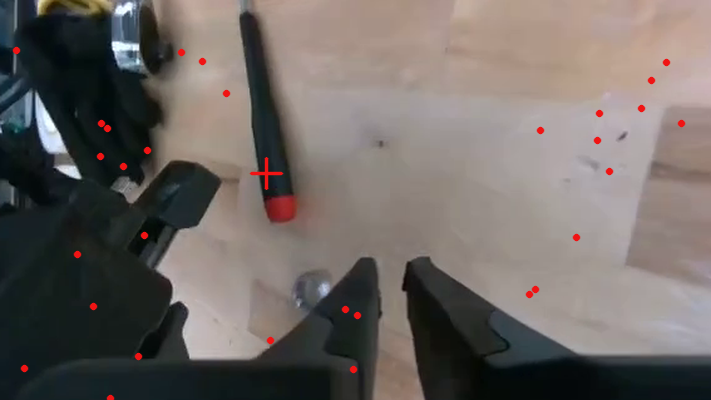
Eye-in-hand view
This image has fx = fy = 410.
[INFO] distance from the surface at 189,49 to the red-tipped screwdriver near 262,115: 100 mm.
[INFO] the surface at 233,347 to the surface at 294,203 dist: 101 mm.
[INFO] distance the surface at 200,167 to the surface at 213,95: 89 mm.
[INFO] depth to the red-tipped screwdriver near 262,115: 196 mm.
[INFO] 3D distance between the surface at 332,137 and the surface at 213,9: 125 mm.
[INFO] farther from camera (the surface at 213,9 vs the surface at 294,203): The surface at 213,9.
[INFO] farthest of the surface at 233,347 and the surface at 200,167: The surface at 233,347.
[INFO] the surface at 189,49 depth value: 255 mm.
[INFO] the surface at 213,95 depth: 238 mm.
